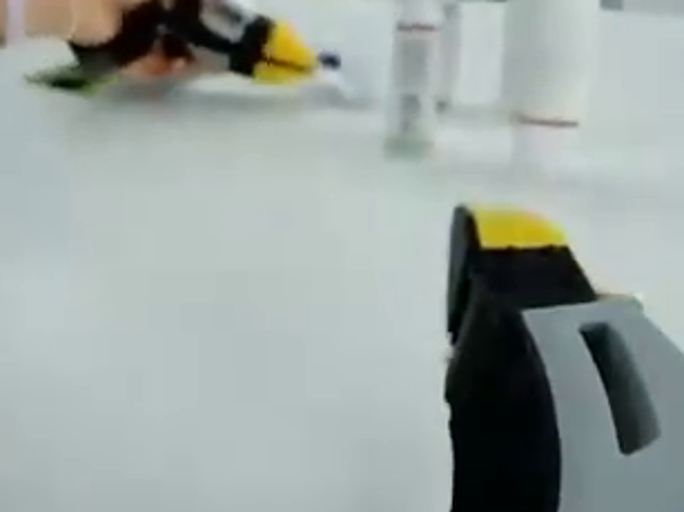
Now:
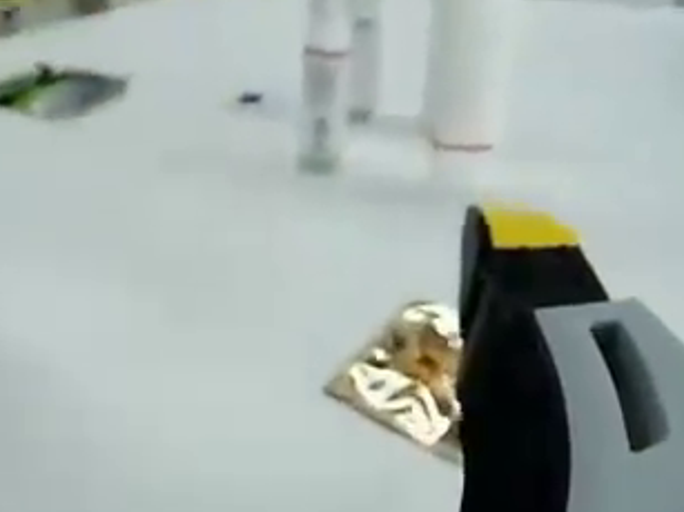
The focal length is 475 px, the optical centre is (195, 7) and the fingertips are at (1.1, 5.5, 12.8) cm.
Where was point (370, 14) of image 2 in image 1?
[452, 1]
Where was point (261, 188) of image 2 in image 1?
[335, 173]
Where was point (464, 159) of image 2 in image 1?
[549, 137]
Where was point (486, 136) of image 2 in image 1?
[574, 114]
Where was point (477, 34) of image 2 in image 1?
[564, 14]
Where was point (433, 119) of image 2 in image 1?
[515, 101]
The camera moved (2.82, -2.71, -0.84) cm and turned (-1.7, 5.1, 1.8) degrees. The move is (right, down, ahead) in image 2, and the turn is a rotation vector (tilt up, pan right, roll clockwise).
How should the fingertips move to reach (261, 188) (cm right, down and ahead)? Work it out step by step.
In image 1: (335, 173)
Lens distortion: too large to triangulate
Depth: about 28.3 cm
Right of the camera: about 4.2 cm
Down from the camera: about 11.4 cm
Offset = (right, down, depth) - fingertips = (4.2, 11.4, 28.3) - (1.1, 5.5, 12.8) = (3.1, 5.9, 15.5) cm
Between the fingers? no
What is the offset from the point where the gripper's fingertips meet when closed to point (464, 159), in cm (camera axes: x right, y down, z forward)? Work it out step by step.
In image 1: (549, 137)
Lens distortion: large, but it has little effect on this depth
Without the rotation = (549, 137) rotated by (1.7, -5.1, -1.8) degrees = (488, 105)
Shift in y = 105 - 159 = -54 px
Pixels from centre = 105 - 7 = 98 px
Depth = (focal length * move down - pixels from centre * move ahead) / shift = (475 * (-2.71) - 98 * (-0.84)) / (-54) = (-1287.25 - (-82.32)) / (-54) = -1204.93 / (-54) = 22.3 cm
Right of the camera: about 14.9 cm
Down from the camera: about 8.5 cm
Offset = (right, down, depth) - fingertips = (14.9, 8.5, 22.3) - (1.1, 5.5, 12.8) = (13.8, 3.0, 9.5) cm
Between the fingers? no
